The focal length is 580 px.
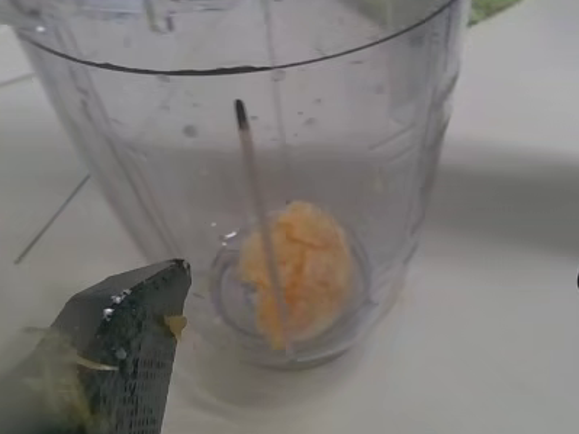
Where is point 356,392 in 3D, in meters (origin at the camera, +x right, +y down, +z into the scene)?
(0.028, 0.075, 0.240)

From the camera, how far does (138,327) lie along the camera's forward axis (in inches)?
3.07

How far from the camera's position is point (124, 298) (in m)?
0.07

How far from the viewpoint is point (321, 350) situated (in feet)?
0.81

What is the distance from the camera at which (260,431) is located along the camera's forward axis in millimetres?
232

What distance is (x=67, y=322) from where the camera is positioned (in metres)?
0.07

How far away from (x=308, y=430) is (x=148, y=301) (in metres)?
0.17

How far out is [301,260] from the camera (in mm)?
204

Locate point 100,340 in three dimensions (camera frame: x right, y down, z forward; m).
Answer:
(-0.022, 0.014, 0.067)

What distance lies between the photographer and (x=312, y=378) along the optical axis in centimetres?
24.7

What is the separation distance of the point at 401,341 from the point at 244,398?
74mm

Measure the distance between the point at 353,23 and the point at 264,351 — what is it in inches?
6.15

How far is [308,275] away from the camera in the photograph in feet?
0.68

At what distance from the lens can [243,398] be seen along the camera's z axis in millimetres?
243

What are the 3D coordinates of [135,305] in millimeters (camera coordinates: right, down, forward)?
(-21, 12, 78)
